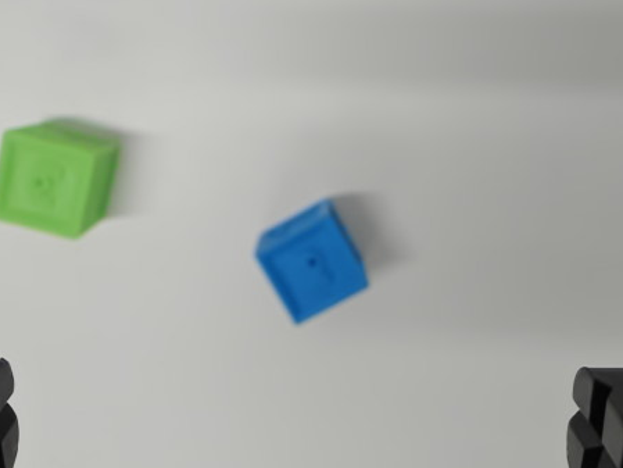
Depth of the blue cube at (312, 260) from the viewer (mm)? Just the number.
429
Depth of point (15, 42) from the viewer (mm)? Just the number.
451
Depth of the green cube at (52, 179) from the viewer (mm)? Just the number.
423
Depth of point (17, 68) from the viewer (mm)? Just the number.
455
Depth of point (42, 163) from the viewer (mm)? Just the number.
421
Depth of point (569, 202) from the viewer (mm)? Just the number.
466
